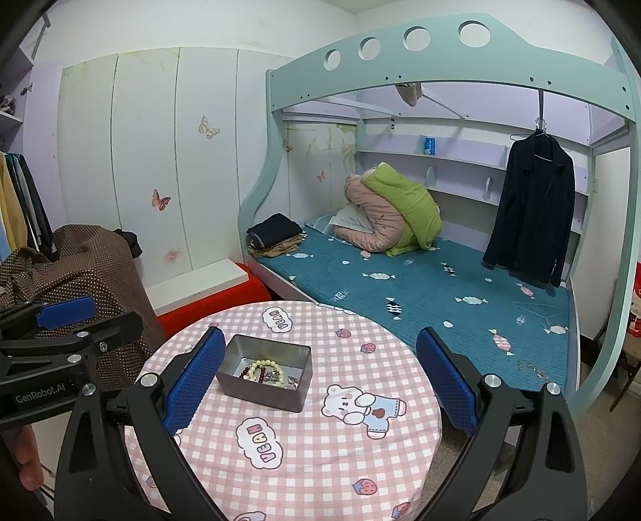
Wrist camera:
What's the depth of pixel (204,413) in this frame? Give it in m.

0.32

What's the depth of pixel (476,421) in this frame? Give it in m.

0.06

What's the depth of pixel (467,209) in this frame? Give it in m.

1.54

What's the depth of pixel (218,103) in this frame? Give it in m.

1.21

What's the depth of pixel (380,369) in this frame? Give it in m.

0.42

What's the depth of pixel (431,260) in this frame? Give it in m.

1.43

